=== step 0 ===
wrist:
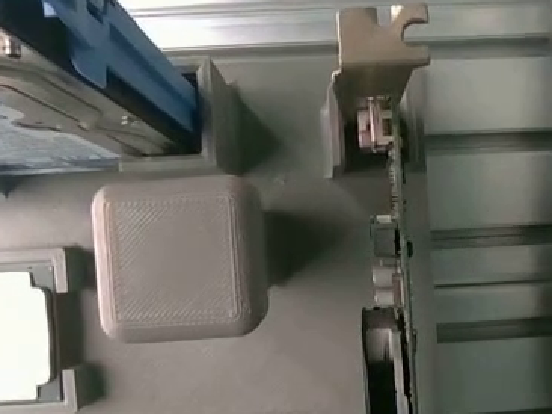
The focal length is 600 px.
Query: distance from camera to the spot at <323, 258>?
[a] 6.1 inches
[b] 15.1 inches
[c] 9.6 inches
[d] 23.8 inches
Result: c
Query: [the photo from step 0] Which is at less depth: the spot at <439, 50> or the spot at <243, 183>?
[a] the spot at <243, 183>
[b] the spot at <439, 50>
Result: a
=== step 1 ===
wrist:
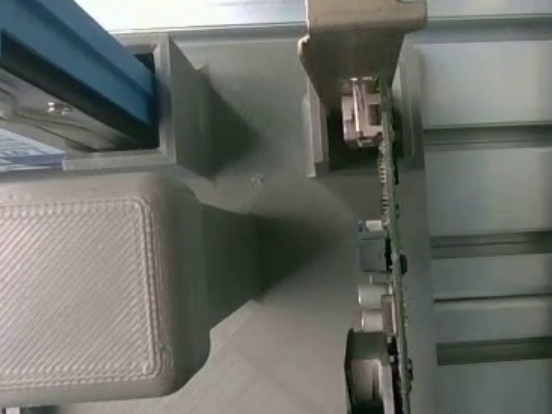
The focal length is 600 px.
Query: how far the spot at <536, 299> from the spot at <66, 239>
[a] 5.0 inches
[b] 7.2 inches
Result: b
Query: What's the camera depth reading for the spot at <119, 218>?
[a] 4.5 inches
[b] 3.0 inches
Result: b
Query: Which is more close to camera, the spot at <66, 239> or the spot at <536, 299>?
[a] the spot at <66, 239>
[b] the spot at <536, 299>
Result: a
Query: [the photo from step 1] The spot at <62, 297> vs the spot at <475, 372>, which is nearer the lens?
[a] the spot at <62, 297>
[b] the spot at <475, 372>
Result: a
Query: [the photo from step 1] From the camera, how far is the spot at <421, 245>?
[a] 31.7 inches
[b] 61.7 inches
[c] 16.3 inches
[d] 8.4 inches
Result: d
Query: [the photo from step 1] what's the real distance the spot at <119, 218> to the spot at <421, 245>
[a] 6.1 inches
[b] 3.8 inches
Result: a
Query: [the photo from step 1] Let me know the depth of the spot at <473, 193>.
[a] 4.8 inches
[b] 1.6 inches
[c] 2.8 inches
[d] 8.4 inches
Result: d
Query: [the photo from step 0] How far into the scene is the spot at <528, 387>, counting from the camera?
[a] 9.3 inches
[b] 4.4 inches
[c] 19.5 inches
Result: a
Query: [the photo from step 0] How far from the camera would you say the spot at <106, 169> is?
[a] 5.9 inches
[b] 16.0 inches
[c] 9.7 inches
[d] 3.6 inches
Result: c
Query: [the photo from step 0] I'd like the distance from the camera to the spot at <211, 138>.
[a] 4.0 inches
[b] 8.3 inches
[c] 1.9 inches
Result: b
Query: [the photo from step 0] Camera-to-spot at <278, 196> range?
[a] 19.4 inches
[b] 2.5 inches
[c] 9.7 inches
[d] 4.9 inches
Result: c
